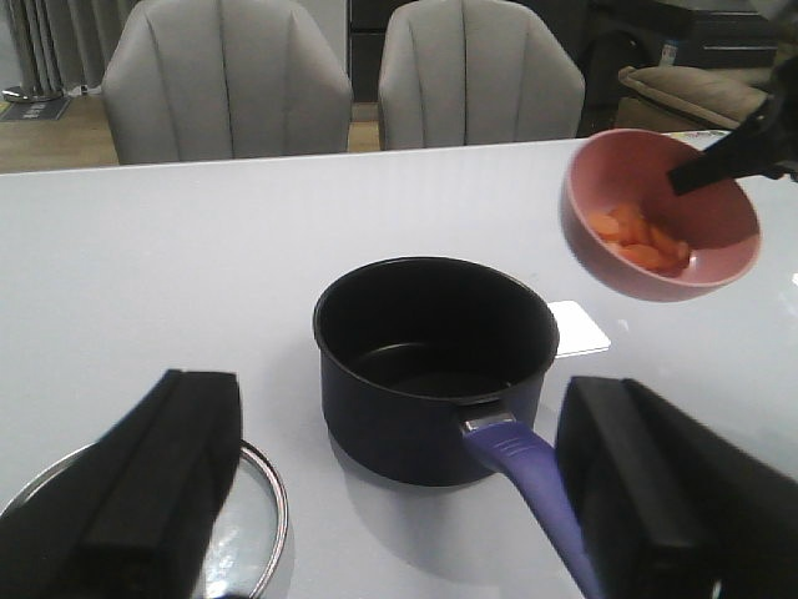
Could you tell me the width of the pink bowl near [621, 165]? Use mm. Roughly is fine.
133 millimetres
So how far is the pink bowl near [621, 165] from the handle near [508, 448]? Use mm. Roughly is fine.
243 millimetres
What's the depth of the pink bowl near [621, 165] in this frame? Use mm. Roughly is fine.
455 millimetres
